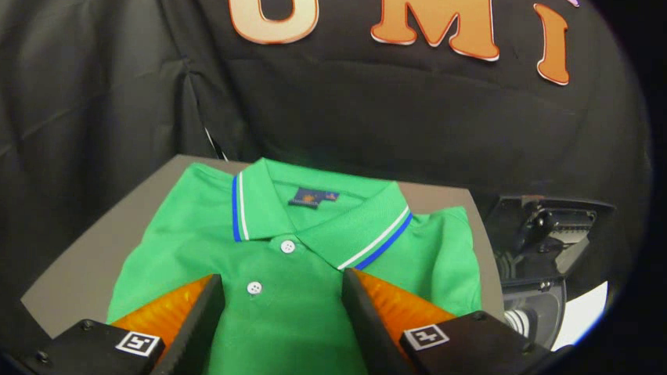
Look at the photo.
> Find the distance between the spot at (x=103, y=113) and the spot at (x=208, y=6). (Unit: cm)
Roughly 52.5 centimetres
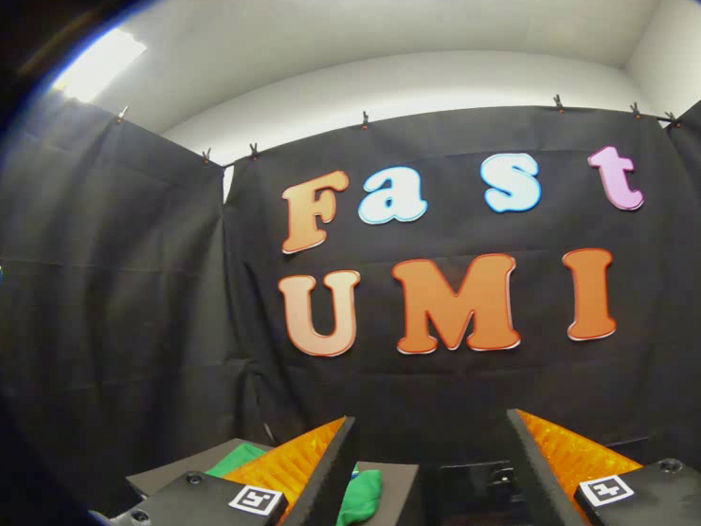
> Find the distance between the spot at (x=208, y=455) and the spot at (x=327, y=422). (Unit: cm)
Roughly 58.1 centimetres
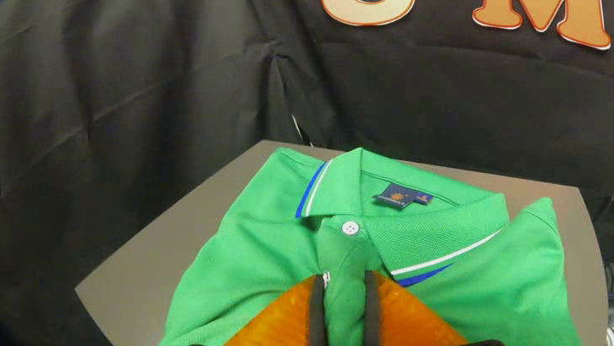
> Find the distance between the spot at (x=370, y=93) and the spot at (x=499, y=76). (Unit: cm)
Roughly 38.9 centimetres
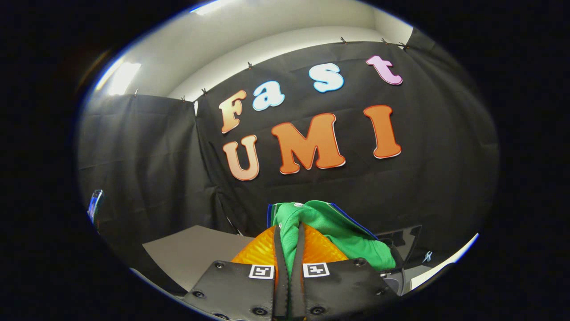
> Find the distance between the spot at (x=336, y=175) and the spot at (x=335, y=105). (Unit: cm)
Roughly 44.1 centimetres
